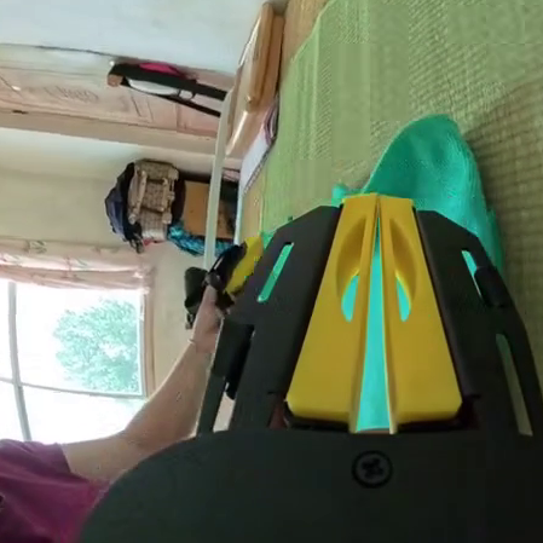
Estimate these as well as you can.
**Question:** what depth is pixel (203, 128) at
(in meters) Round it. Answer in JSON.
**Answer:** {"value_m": 2.3}

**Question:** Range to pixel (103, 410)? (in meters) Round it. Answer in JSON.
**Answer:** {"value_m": 3.8}

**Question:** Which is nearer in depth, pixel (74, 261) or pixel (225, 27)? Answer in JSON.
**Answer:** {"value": "pixel (225, 27)"}

